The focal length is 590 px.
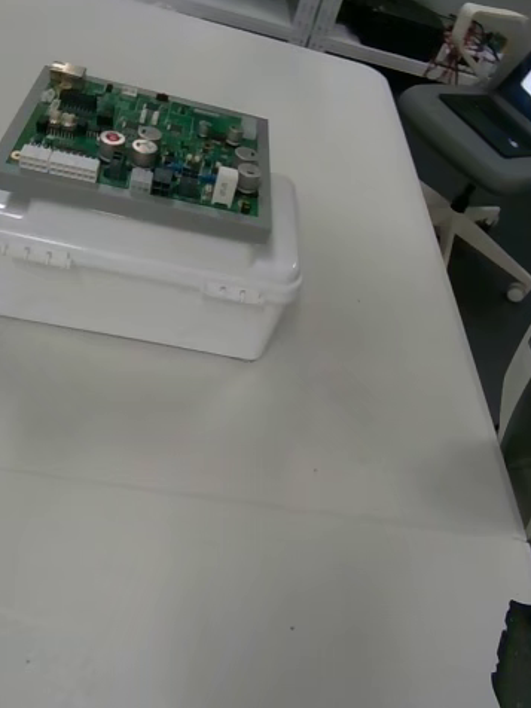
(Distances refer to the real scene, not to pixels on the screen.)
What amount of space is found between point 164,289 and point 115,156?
0.102 metres

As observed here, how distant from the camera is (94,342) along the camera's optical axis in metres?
0.496

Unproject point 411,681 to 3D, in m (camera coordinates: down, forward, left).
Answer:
(0.219, 0.384, -0.097)

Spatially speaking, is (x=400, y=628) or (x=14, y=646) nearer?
(x=14, y=646)

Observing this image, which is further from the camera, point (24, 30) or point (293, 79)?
point (293, 79)

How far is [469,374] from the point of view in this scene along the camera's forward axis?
0.602m

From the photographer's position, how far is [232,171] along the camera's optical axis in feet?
1.347

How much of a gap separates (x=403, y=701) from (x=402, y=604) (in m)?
0.063

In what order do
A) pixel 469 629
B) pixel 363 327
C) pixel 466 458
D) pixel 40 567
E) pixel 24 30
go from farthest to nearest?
pixel 24 30, pixel 363 327, pixel 466 458, pixel 469 629, pixel 40 567

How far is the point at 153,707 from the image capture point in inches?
13.18

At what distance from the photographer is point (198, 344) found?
0.502m

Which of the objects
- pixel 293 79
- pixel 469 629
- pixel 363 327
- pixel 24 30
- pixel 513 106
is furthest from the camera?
pixel 513 106

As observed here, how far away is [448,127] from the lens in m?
1.566

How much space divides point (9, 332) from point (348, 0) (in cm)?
256.3

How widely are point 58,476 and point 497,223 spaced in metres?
2.143

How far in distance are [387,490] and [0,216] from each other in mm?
362

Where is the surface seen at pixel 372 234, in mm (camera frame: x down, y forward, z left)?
(-147, 721, -131)

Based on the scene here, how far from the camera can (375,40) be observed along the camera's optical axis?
2585 mm

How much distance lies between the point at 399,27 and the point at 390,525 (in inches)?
103.51

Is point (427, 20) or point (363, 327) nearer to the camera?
point (363, 327)

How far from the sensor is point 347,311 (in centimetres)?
61.3

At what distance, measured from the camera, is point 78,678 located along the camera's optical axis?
33.4 centimetres

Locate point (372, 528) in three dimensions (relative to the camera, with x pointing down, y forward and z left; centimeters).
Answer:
(13.6, 45.3, -8.3)
